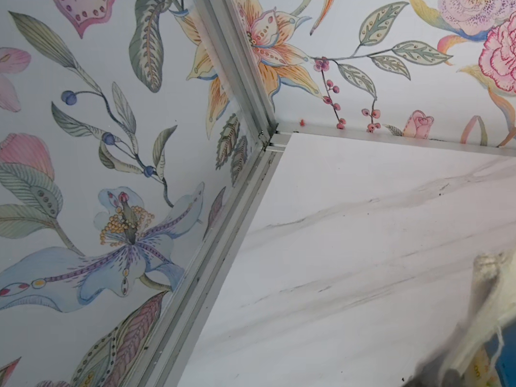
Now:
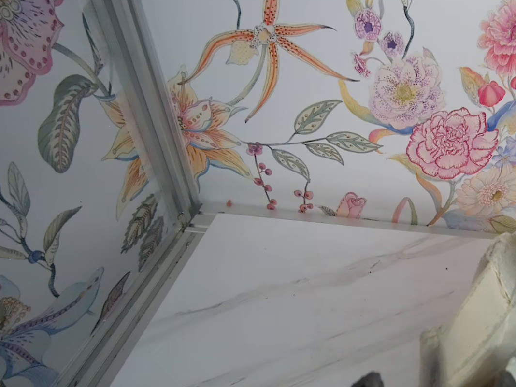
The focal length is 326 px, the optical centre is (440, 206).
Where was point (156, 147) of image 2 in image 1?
[231, 65]
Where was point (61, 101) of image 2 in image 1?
[142, 17]
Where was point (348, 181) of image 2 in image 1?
[415, 98]
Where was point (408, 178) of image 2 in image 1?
[479, 93]
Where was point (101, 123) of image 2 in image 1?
[180, 41]
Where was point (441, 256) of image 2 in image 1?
[513, 180]
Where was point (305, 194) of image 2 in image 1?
[372, 113]
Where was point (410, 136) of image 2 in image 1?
[484, 43]
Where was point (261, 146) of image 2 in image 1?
[327, 61]
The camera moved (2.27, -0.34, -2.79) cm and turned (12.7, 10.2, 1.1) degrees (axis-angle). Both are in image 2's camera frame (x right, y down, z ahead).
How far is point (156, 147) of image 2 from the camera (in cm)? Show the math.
Match in image 1: (231, 65)
Lens distortion: small, but non-square pixels can throw off triangulation
Depth by eye: about 48.1 cm
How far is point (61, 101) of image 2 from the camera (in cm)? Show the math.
Match in image 1: (142, 17)
Lens distortion: small, but non-square pixels can throw off triangulation
Depth by eye: about 34.8 cm
